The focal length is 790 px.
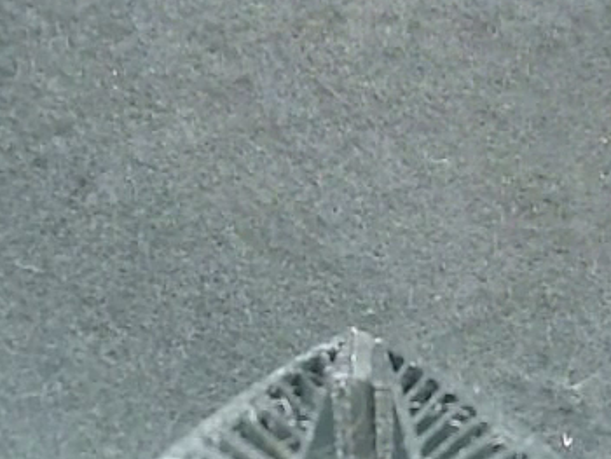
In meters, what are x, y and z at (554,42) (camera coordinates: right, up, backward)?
(0.048, 0.036, -0.150)

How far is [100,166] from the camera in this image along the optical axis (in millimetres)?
159

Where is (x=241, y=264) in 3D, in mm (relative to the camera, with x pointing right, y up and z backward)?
(-12, -7, -152)

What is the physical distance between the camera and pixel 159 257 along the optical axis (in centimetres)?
15.4

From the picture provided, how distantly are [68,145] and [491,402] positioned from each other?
0.310 ft

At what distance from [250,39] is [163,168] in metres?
0.031

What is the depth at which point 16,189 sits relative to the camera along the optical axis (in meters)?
0.161

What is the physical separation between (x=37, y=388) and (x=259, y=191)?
55mm

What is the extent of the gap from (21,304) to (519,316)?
93 mm

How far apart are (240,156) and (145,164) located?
1.8 centimetres

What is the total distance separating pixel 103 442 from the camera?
151 millimetres

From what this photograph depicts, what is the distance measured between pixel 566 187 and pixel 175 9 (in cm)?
8.4

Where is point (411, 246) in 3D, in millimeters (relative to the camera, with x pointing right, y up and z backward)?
(20, -3, -148)

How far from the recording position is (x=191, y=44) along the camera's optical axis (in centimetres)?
16.0

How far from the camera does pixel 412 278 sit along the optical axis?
0.483 feet

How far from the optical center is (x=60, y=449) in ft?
0.497

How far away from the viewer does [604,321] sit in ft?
0.462

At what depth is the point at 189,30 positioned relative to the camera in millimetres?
161
